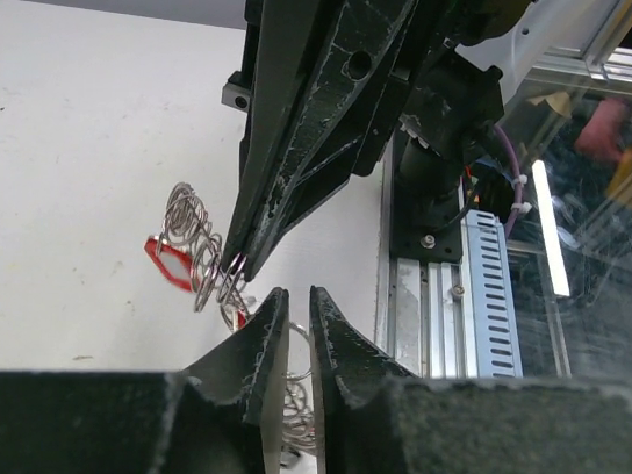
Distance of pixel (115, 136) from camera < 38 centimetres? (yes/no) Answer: No
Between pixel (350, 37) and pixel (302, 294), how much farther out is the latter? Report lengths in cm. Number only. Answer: 26.4
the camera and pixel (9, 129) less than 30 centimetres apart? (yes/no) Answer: No
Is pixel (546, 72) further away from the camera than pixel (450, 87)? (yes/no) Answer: Yes
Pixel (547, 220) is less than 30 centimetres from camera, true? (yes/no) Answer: No
